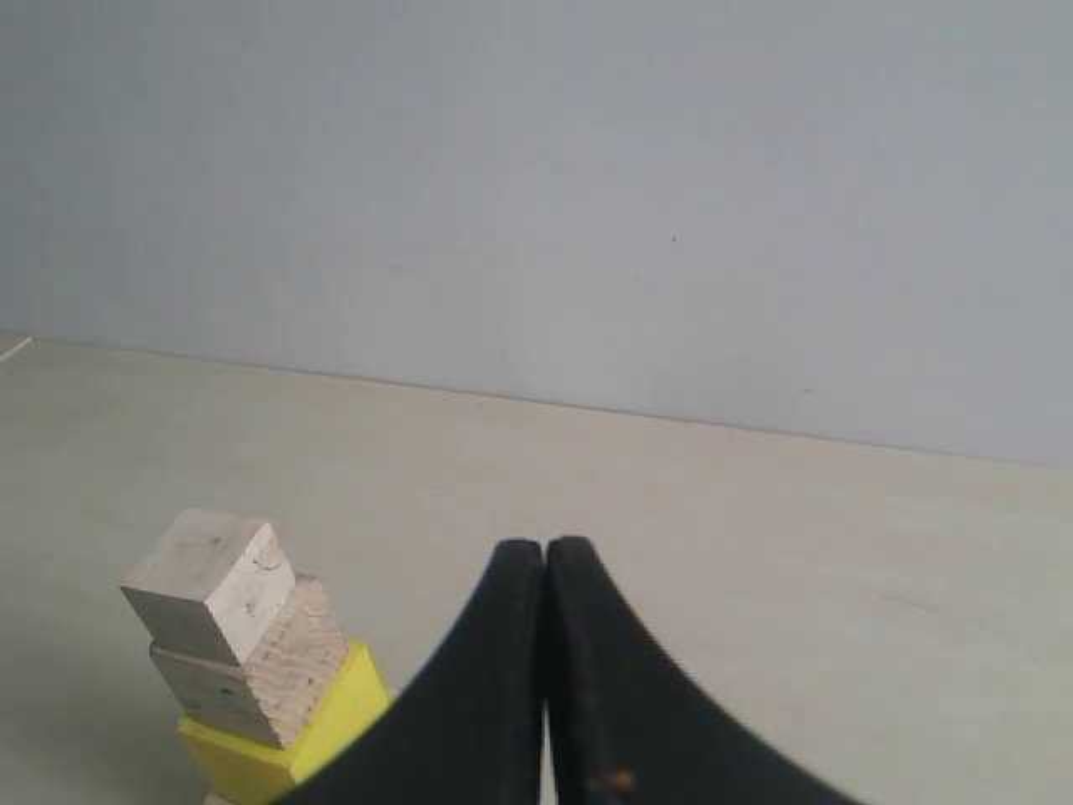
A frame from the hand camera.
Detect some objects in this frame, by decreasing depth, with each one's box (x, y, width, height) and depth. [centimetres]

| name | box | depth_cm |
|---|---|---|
| yellow block | [178, 642, 211, 163] | 35.2 |
| wooden block | [151, 575, 199, 173] | 32.5 |
| wooden block | [121, 510, 174, 156] | 29.6 |

